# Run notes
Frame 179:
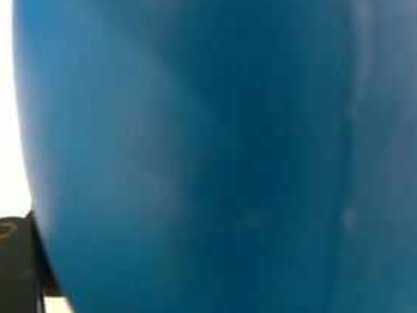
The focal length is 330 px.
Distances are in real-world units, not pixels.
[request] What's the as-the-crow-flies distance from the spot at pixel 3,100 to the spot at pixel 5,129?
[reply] 0.022 m
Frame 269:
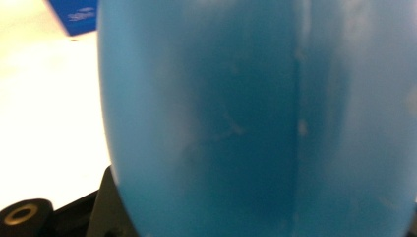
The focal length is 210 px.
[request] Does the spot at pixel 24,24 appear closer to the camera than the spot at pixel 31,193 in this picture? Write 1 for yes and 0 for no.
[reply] 0
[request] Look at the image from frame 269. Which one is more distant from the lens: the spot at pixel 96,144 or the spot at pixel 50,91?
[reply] The spot at pixel 50,91
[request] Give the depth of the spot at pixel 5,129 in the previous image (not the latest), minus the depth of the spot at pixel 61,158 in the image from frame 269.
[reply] -0.053 m
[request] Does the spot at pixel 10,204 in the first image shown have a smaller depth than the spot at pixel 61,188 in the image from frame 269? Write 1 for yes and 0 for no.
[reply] 1
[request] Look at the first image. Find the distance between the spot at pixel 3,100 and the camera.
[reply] 0.198 m
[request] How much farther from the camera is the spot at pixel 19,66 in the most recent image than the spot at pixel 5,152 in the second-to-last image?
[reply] 0.131 m
